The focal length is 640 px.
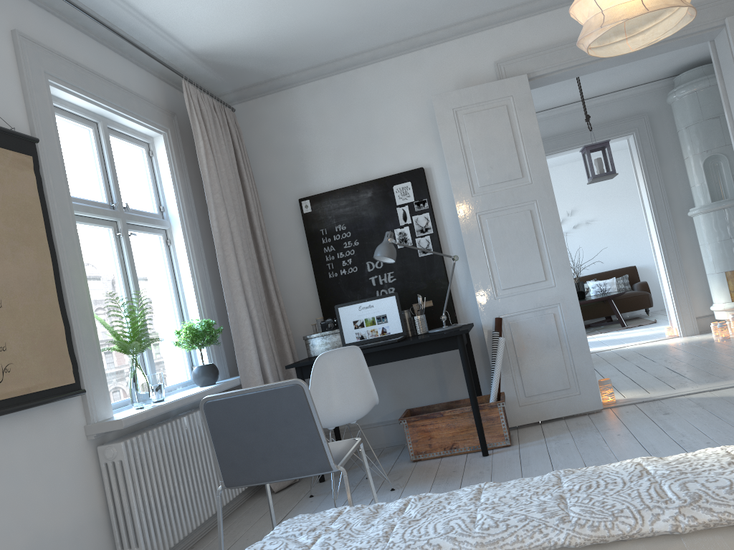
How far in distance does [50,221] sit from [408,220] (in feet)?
7.98

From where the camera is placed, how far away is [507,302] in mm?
4301

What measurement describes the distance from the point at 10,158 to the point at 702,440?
3.44 m

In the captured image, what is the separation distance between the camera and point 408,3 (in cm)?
398

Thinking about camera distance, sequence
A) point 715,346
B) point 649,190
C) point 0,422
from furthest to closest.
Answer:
point 649,190 > point 715,346 > point 0,422

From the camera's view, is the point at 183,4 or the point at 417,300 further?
the point at 417,300

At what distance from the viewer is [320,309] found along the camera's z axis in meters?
4.73

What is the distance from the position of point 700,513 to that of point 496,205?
356cm

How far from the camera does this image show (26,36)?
9.46 feet

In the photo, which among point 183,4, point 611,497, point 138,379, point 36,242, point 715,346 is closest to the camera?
point 611,497

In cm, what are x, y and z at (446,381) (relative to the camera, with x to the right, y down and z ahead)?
(57, 68, 454)

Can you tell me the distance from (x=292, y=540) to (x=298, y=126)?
13.1 feet

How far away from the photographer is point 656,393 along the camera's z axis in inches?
174

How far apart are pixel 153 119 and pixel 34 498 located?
2.37m

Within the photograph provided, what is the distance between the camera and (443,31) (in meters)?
4.45

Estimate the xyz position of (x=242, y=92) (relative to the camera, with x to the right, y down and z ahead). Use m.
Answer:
(-0.93, -1.46, 4.77)

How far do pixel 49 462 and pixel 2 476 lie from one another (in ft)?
0.77

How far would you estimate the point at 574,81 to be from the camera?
6.35 meters

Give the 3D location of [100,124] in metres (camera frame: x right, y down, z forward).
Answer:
(-1.47, -0.89, 3.50)

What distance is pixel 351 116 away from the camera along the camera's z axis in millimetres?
4677

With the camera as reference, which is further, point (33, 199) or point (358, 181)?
point (358, 181)

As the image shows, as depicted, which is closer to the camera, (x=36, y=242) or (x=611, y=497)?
(x=611, y=497)

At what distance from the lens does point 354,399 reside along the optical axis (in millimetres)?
3421
